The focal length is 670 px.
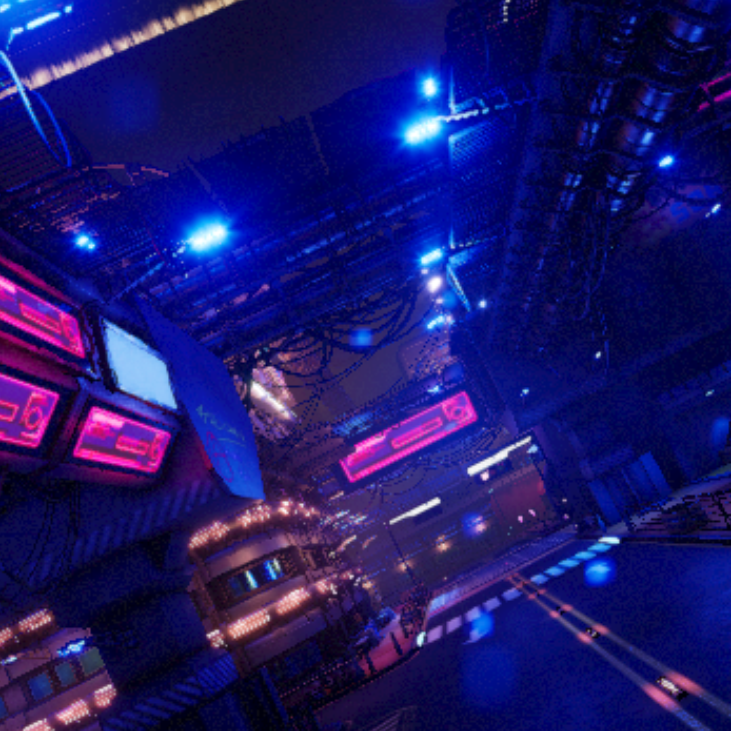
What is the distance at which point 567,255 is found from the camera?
2475 cm

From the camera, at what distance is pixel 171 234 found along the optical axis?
93.5 feet

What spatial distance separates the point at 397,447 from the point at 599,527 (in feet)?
78.2

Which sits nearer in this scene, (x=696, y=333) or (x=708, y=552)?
(x=708, y=552)

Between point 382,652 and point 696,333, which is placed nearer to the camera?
point 382,652

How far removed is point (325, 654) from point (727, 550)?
23.1 meters

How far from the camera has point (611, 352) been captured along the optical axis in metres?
38.9

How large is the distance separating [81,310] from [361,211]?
1674 centimetres

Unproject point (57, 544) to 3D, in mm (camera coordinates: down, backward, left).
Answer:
(4765, -18433, 7791)

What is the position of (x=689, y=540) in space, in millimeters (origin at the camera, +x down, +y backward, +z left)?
(5829, -20621, -10836)

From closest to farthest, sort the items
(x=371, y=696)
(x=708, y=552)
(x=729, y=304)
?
1. (x=708, y=552)
2. (x=371, y=696)
3. (x=729, y=304)

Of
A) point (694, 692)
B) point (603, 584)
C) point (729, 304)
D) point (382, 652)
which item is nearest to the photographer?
point (694, 692)

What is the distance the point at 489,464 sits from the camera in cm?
4229

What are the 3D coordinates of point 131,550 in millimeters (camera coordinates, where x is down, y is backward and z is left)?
(5149, -19004, 6188)

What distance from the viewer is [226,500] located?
19.3 metres

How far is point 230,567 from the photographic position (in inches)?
1319

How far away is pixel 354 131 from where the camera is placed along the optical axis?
2740 cm

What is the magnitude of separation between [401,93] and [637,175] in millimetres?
10896

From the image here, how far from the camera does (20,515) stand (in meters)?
18.7

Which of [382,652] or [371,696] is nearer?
[371,696]

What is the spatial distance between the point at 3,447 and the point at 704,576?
1561 cm

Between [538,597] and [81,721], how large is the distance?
22.7 meters

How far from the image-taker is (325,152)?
27.9m
